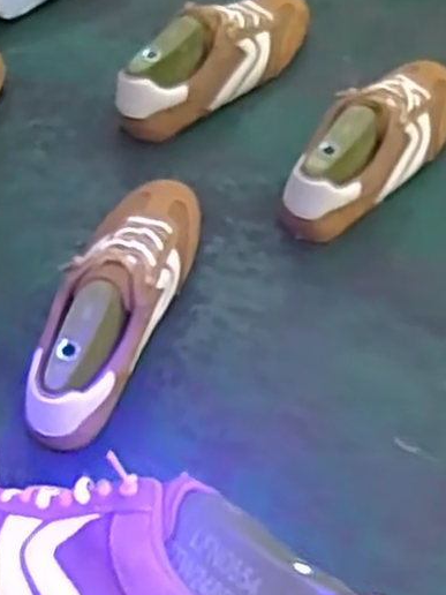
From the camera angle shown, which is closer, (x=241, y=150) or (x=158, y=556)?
(x=158, y=556)

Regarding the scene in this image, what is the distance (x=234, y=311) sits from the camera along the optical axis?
76.1cm

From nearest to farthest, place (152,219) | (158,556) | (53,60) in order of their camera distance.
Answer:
(158,556) → (152,219) → (53,60)

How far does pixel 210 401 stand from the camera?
71.0 centimetres

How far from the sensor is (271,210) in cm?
82.3

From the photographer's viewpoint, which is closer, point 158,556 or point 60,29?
point 158,556

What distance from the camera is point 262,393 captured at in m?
0.715

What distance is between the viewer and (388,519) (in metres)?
0.665

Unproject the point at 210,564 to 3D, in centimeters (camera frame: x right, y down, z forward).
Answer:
(-0.5, 10.5, 36.5)

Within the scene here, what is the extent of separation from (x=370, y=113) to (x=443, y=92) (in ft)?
0.416

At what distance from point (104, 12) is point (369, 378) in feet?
1.773

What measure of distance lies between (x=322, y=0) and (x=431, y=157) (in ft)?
0.859

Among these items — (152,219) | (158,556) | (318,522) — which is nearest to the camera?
(158,556)

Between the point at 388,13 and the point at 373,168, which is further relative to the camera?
the point at 388,13

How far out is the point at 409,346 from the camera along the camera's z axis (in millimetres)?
741

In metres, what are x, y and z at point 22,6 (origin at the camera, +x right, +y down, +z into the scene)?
(-0.225, -0.325, 0.952)

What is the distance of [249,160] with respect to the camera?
0.855m

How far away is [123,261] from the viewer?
2.252ft

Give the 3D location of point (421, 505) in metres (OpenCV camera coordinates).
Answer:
(0.144, 0.150, 0.671)

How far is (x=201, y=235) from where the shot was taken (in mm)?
791

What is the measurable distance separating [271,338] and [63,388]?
19.6 cm

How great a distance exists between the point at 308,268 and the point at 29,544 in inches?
17.31

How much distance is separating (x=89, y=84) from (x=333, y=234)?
31.9 centimetres
